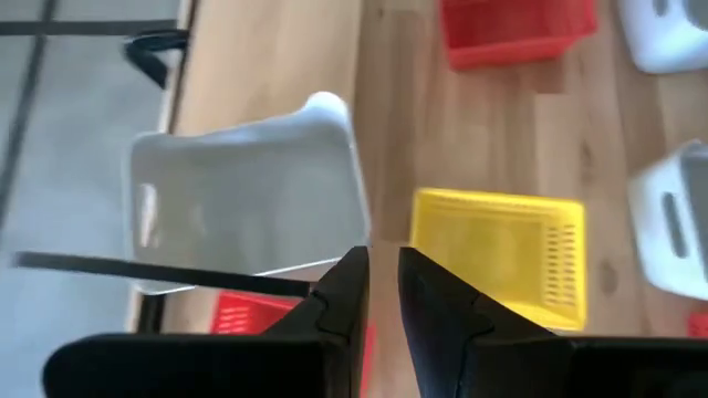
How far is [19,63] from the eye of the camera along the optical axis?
157.7 centimetres

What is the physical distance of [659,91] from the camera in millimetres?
389

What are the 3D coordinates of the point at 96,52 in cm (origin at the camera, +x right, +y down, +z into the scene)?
(-113.1, -65.3, 154.1)

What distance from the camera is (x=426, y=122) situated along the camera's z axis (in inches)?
16.22

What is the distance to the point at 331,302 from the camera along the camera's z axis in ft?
0.229

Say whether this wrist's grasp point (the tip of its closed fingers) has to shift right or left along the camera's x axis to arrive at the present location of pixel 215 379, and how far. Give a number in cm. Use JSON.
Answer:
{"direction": "left", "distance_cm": 2.4}

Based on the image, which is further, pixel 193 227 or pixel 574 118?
pixel 574 118

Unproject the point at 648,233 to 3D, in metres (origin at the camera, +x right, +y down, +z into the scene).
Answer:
(0.279, 0.030, 0.338)

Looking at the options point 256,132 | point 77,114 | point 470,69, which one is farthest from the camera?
point 77,114

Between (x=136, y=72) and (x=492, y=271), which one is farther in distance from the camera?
(x=136, y=72)

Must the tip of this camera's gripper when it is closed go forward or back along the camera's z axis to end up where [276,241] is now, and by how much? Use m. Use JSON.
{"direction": "forward", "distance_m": 0.247}

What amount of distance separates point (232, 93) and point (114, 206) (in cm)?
126.4

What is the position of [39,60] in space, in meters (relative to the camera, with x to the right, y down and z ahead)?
(-1.404, -0.629, 1.570)

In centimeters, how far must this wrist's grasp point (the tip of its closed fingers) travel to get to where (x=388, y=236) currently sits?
28.3

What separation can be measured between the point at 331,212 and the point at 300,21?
0.225 metres

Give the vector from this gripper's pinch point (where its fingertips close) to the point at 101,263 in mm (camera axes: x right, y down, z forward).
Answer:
(-176, 21, 121)

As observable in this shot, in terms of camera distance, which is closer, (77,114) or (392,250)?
(392,250)

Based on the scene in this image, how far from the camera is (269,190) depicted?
1.195 feet

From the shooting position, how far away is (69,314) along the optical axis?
1.296 meters

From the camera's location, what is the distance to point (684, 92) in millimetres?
385

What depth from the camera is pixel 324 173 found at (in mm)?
365

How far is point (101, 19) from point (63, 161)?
667 millimetres

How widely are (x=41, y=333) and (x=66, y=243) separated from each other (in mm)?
327

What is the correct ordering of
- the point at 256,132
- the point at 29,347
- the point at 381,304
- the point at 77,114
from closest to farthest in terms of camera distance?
the point at 256,132
the point at 381,304
the point at 29,347
the point at 77,114

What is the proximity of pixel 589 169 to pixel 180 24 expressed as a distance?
1.678 ft

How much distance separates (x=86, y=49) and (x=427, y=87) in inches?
70.08

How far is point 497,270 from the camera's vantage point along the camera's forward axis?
37.0 cm
